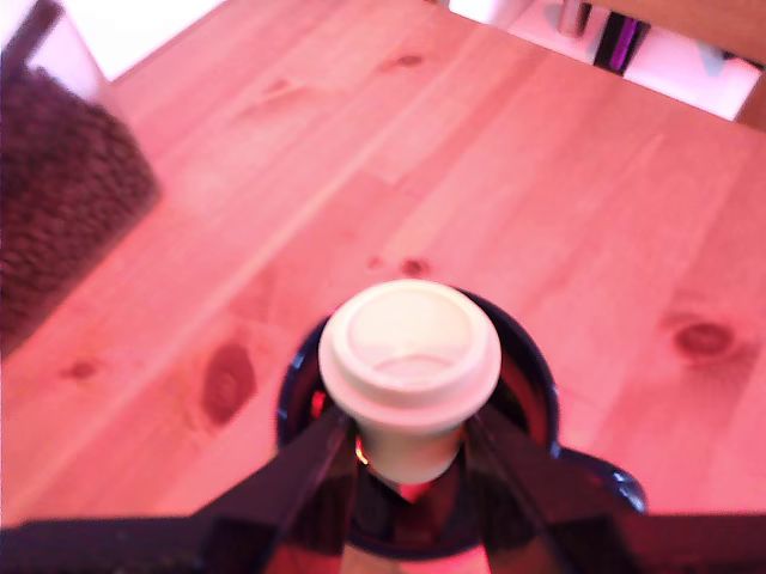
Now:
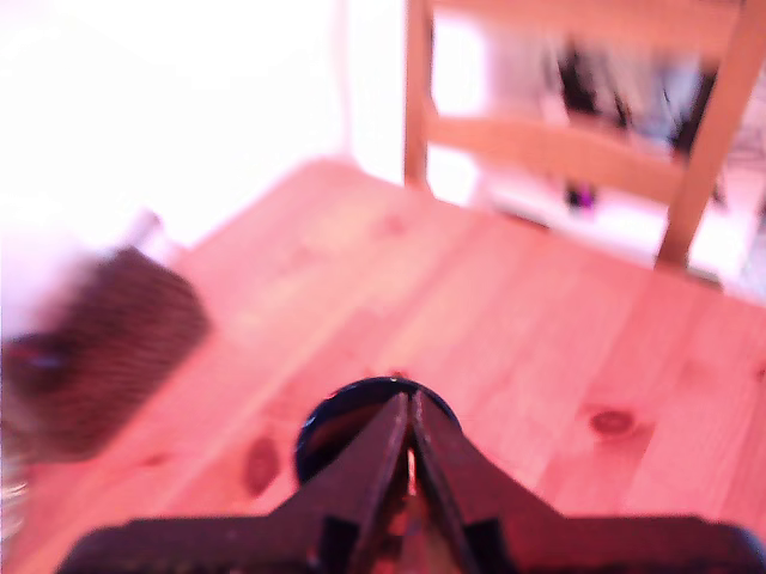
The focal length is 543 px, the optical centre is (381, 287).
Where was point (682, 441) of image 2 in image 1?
out of view
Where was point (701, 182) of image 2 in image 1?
out of view
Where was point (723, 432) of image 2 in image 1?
out of view
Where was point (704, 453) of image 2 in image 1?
out of view
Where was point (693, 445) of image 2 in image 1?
out of view
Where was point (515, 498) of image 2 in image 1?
on the gripper
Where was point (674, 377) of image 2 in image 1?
out of view
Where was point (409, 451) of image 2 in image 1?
on the gripper
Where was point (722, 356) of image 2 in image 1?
out of view
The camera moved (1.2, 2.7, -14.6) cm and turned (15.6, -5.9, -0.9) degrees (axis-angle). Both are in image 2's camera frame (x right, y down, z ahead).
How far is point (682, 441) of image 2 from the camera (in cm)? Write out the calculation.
Same point in image 1: out of view, so can't triangulate
Estimated depth ≈ 34.1 cm
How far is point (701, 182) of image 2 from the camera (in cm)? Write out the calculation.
Same point in image 1: out of view, so can't triangulate
Estimated depth ≈ 51.0 cm
